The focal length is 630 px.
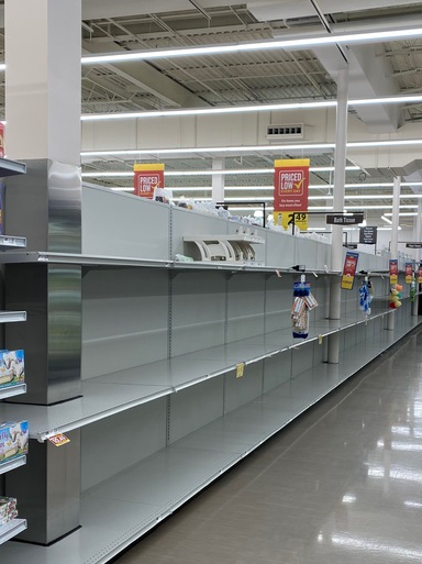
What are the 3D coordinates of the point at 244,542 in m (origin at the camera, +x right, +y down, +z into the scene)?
(0.20, 1.59, 3.75)

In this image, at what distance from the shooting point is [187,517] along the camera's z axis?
13.7 ft

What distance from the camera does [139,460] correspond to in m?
4.82

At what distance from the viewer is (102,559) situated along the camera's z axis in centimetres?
310

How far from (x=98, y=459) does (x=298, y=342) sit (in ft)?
11.1

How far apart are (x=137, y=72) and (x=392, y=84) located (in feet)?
17.4

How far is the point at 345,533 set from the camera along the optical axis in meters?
3.90

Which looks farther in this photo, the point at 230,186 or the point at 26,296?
the point at 230,186

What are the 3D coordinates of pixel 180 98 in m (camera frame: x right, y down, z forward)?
(-0.70, -4.34, 15.62)

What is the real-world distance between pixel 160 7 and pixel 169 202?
5.35 meters

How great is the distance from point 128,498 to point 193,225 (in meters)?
2.42

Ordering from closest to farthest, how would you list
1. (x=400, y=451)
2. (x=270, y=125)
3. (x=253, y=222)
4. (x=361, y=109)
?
(x=400, y=451) → (x=253, y=222) → (x=361, y=109) → (x=270, y=125)

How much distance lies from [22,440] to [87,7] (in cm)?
812

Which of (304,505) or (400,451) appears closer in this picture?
(304,505)

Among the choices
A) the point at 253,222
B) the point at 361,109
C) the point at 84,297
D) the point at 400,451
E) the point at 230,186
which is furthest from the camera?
the point at 230,186

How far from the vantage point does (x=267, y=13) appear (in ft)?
27.8

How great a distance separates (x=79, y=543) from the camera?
10.8ft

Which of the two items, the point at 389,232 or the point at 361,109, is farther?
the point at 389,232

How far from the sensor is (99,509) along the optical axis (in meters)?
3.81

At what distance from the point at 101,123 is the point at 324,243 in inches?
335

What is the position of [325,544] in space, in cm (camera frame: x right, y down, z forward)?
(70, 160, 373)

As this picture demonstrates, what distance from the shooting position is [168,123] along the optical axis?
1653 cm

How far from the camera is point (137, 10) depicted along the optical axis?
9.46 m
